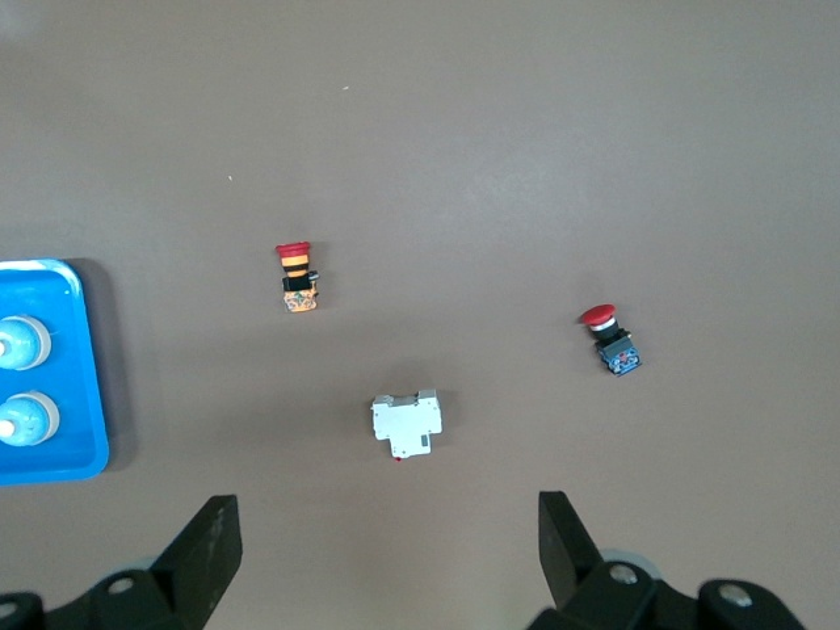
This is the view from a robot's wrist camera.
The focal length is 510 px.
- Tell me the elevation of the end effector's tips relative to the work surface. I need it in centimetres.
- 44.0 centimeters
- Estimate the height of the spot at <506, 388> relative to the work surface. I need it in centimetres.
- 0.0 centimeters
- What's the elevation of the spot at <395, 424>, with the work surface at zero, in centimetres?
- 3.4 centimeters
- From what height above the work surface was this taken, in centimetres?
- 59.4 centimeters
